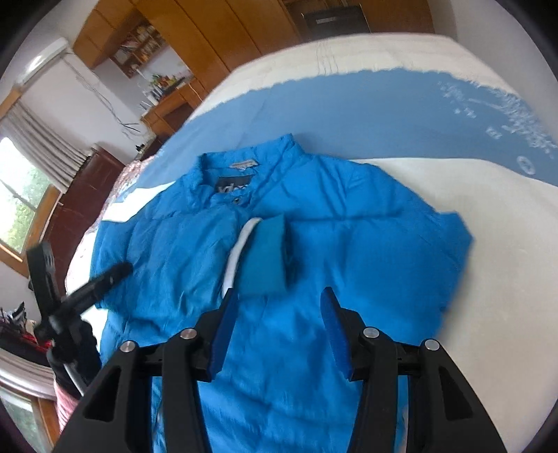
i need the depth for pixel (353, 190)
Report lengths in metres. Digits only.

0.189

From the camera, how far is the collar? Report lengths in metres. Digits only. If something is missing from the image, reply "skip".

0.289

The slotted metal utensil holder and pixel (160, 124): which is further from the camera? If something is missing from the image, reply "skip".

skip

